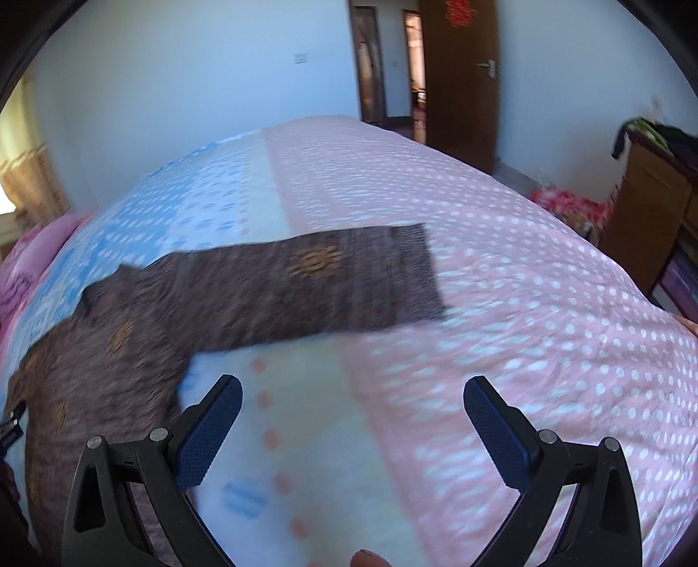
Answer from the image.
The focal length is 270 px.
The camera's distance to the surface at (490,319) comes out to 8.0in.
Looking through the camera, the surface at (381,131) is about 27.6in away.
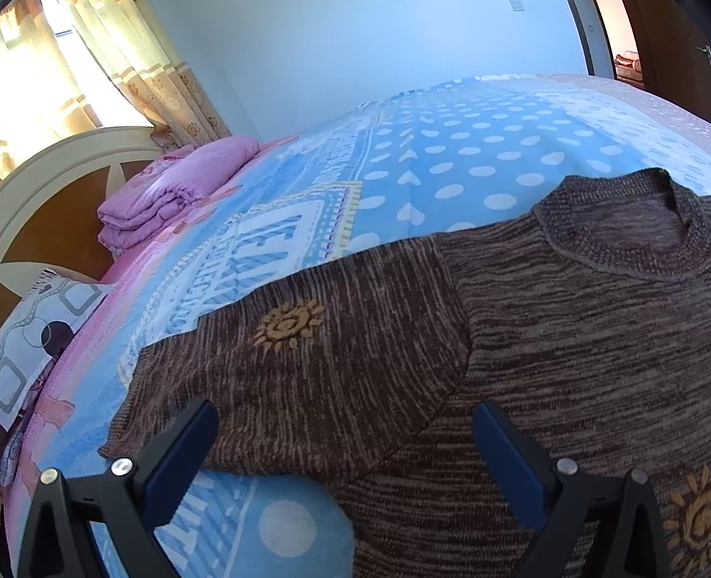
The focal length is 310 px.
The camera's distance to the surface at (586,359) comes out to 4.6in.
Looking through the camera, the surface at (295,568) is about 3.5in away.
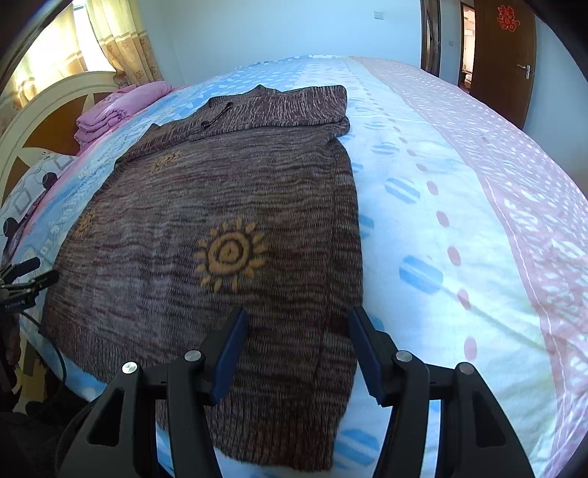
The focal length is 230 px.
The camera's distance to the surface at (174,218) comes out to 7.1in.
Looking through the camera, the surface at (225,177) is about 8.1in away.
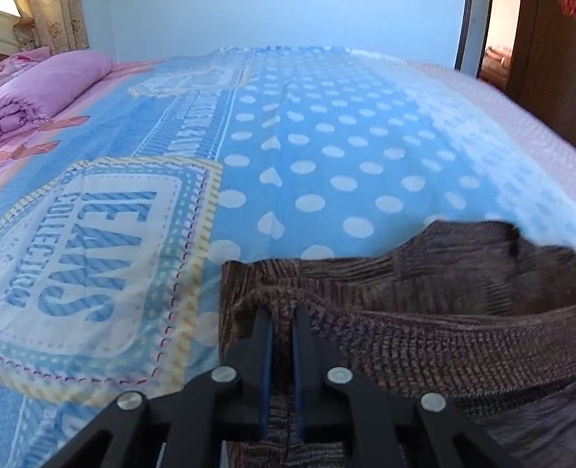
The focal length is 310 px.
The camera's distance to the surface at (487,356) comes out to 4.9in.
Looking through the camera, the surface at (518,330) is about 5.1in away.
